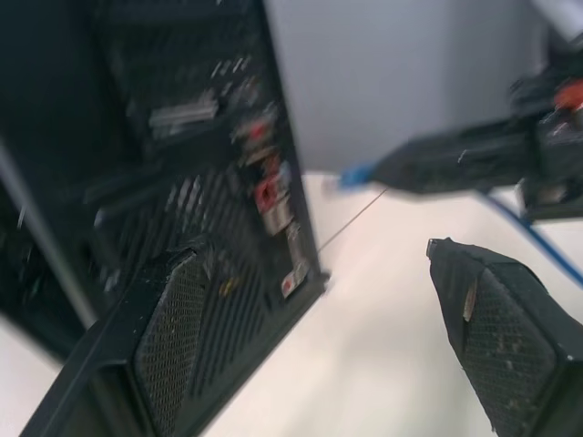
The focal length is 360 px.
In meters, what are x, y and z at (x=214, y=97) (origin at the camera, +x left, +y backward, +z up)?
(0.046, -0.216, 0.074)

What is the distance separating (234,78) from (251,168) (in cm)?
5.9

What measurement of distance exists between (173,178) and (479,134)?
0.498 ft

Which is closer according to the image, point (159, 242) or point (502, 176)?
point (502, 176)

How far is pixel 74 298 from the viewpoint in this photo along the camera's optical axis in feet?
0.545

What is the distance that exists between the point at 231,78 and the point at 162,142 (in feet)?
0.219

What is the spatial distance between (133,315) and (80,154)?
0.124m

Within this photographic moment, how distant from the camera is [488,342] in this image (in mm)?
72

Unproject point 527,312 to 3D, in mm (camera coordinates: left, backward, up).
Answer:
(-42, -62, -16)

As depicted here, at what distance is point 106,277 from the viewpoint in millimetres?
173

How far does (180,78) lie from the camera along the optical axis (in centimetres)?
19.6

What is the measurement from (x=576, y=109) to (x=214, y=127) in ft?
0.573

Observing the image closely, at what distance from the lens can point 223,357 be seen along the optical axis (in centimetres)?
24.3

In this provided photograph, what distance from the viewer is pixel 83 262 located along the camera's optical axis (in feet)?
0.540

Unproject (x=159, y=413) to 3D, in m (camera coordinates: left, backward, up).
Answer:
(0.024, -0.065, -0.036)

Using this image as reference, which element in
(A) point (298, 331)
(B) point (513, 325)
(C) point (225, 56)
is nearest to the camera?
(B) point (513, 325)

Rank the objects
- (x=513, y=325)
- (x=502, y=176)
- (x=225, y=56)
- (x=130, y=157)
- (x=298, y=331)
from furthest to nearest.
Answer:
1. (x=298, y=331)
2. (x=225, y=56)
3. (x=130, y=157)
4. (x=502, y=176)
5. (x=513, y=325)

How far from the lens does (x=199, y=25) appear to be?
202 millimetres

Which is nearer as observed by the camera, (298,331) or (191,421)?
(191,421)

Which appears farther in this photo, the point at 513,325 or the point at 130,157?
the point at 130,157

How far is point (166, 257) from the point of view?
8.3 cm

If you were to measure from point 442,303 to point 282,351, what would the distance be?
21.9cm

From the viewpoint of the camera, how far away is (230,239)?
0.781 feet
